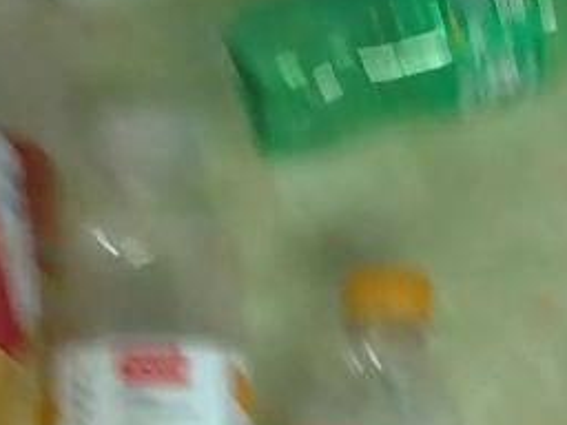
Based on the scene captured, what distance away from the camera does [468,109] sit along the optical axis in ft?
1.04

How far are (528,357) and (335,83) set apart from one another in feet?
0.41

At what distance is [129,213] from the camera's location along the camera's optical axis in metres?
0.32

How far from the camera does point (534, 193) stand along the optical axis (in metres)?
0.34

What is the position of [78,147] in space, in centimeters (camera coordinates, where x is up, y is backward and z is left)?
(2.6, -34.9, 8.3)

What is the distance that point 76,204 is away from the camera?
32.4cm

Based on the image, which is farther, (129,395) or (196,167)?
(196,167)

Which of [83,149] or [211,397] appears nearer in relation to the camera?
[211,397]

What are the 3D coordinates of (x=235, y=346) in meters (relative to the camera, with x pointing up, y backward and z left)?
(-0.051, -0.331, 0.018)

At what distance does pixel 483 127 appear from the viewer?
352 mm

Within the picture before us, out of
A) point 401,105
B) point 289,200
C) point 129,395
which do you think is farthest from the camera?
point 289,200

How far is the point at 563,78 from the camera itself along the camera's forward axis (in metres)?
0.36

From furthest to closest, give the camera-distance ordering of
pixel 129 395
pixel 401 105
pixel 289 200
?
1. pixel 289 200
2. pixel 401 105
3. pixel 129 395

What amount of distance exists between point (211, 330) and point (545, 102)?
0.512 ft

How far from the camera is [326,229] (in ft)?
1.12

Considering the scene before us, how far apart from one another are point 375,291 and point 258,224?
2.62 inches

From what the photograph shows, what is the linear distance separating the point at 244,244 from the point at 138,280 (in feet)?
0.15

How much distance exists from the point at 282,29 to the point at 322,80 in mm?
22

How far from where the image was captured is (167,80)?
35.8 cm

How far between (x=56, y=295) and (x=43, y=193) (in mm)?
38

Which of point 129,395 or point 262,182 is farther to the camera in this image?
point 262,182

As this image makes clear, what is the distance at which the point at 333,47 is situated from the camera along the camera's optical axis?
1.000 ft

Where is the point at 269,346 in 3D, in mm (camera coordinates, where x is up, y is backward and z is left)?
(-51, -331, 6)
